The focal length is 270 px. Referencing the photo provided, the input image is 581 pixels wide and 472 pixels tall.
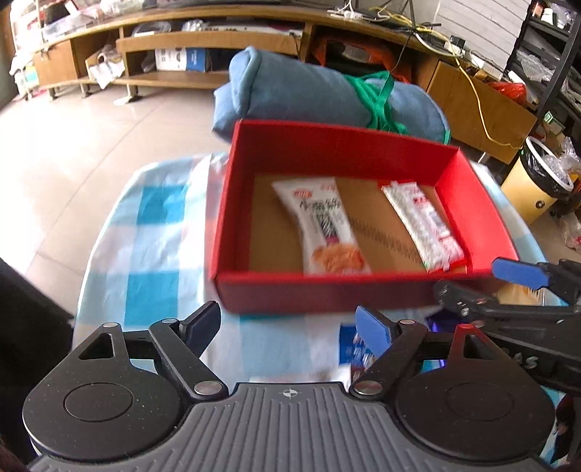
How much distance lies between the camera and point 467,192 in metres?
0.280

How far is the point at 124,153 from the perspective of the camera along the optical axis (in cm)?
71.2

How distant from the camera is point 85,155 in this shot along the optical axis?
701 mm

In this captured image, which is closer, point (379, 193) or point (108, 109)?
point (379, 193)

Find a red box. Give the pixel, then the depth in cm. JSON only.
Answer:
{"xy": [337, 148], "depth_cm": 29.4}

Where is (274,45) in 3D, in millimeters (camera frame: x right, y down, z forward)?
(-44, -576, 630)

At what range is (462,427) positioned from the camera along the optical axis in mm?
39

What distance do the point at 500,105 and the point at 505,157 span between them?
218 mm

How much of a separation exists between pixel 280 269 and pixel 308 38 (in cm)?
74.2

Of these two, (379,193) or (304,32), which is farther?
(304,32)

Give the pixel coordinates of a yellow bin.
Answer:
[533, 187]

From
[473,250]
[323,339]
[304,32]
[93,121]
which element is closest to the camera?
[323,339]

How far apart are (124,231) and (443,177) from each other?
1.328ft

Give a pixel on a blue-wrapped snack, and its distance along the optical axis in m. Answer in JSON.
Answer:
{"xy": [357, 350], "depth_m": 0.202}

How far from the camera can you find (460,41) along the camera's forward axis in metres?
0.611

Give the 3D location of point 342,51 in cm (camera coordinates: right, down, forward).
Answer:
(17.4, -63.7, 71.6)

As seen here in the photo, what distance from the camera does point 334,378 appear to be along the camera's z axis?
7.28 inches

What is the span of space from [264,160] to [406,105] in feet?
0.864

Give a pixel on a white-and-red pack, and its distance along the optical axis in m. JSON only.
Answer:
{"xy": [425, 225], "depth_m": 0.284}

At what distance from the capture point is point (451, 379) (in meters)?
0.056

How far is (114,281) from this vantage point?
0.226 meters
